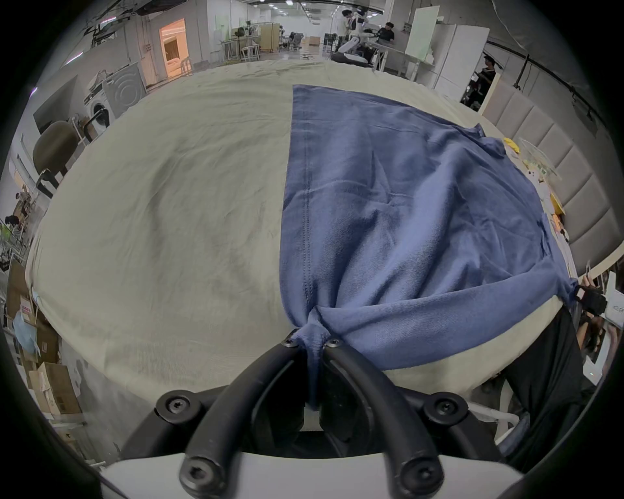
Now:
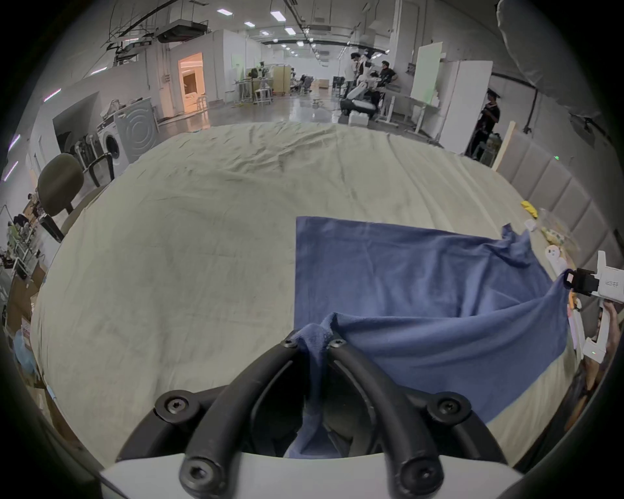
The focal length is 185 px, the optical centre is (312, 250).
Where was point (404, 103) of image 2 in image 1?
[398, 59]
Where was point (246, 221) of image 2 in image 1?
[254, 92]
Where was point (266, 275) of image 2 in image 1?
[270, 105]
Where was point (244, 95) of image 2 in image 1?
[230, 54]
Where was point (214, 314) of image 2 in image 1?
[229, 122]
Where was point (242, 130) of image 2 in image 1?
[239, 66]
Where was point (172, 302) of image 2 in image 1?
[192, 128]
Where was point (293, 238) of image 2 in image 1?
[290, 95]
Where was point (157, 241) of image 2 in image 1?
[177, 114]
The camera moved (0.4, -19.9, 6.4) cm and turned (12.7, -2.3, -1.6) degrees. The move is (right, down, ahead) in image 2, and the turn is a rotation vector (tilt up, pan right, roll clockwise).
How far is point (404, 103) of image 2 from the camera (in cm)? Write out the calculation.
Same point in image 1: (398, 59)
Lens distortion: too large to triangulate
Estimated depth: about 339.3 cm
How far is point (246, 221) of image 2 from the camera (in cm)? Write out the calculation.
Same point in image 1: (254, 92)
Lens distortion: too large to triangulate
Estimated depth: about 26.3 cm
